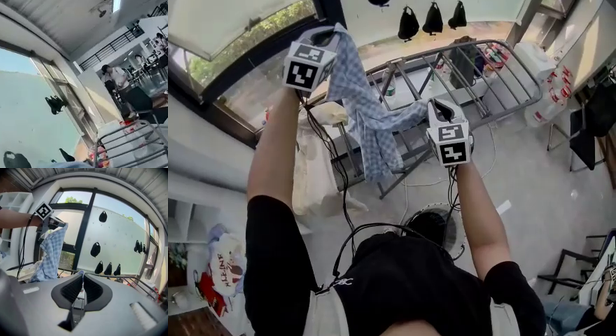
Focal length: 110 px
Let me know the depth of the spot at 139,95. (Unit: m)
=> 2.10 m
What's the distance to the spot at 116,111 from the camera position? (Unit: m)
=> 2.56 m
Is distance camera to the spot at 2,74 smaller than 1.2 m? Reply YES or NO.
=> YES
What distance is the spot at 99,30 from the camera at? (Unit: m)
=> 3.70 m
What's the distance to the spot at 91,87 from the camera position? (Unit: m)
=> 2.66 m
